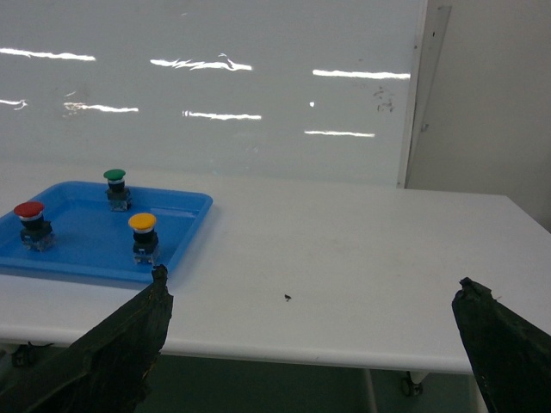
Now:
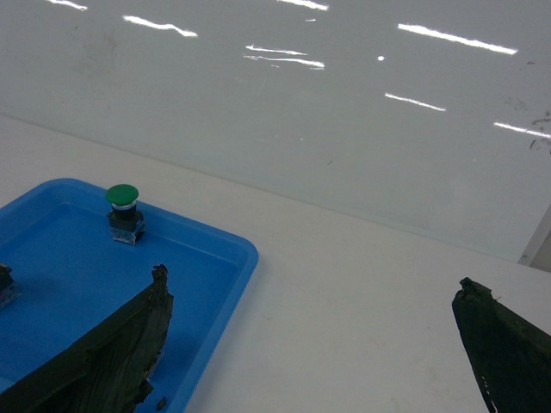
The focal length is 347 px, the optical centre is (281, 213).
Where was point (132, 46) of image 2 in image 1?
[100, 93]
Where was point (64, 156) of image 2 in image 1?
[59, 177]
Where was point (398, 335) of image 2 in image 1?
[311, 229]
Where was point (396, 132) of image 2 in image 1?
[292, 117]
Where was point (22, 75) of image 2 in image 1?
[16, 129]
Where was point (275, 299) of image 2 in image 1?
[228, 223]
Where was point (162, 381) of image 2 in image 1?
[162, 263]
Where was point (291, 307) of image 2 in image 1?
[239, 225]
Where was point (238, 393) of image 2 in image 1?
[211, 263]
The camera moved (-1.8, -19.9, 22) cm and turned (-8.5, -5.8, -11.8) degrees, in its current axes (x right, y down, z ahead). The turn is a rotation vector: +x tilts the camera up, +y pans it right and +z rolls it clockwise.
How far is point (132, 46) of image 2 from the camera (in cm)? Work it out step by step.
Same point in image 1: (100, 93)
Lens distortion: small
With the camera's turn undone = (100, 93) rotated by (8.5, 5.8, 11.8) degrees = (165, 6)
Disparity in y = 6 - 46 = -40 px
Pixels from centre = 6 - 213 = -207 px
Depth = (focal length * move down - pixels from centre * move ahead) / disparity = (347 * (-19.9) - (-207) * 22) / (-40) = (-6905.3 - (-4554)) / (-40) = -2351.3 / (-40) = 58.8 cm
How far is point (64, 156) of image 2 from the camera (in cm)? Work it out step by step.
Same point in image 1: (59, 177)
Lens distortion: small
With the camera's turn undone = (59, 177) rotated by (8.5, 5.8, 11.8) degrees = (115, 87)
Disparity in y = 87 - 156 = -69 px
Pixels from centre = 87 - 213 = -126 px
Depth = (focal length * move down - pixels from centre * move ahead) / disparity = (347 * (-19.9) - (-126) * 22) / (-69) = (-6905.3 - (-2772)) / (-69) = -4133.3 / (-69) = 59.9 cm
